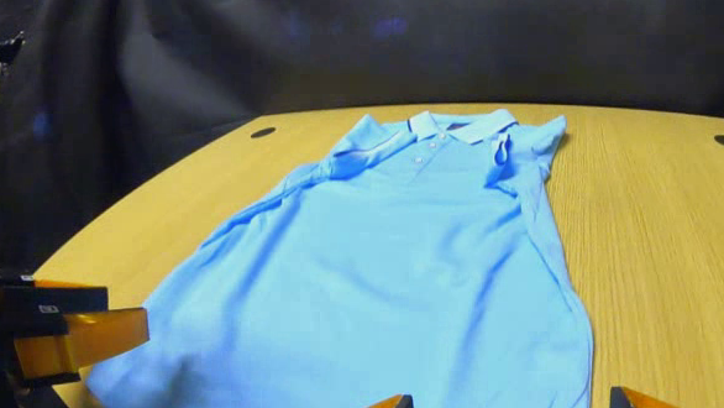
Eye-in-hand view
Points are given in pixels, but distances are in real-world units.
- Compute the norm of the vector from the point at 666,127 to the point at 618,367. Tell me briefly.
- It's about 497 mm.
- In this picture, how far from the camera is the point at 509,329? Tell me briefly.
- That's 235 mm.
- Range to the point at 403,135? Tell me briefly.
- The camera is 555 mm from the point at 403,135.
- Of the point at 618,367 and the point at 529,56, which has the smaller depth? Tell me briefly.
- The point at 618,367, by the look of it.
- Work out how far the point at 423,29 is from the camera's viewpoint. Tell me briefly.
- 658 mm, roughly.
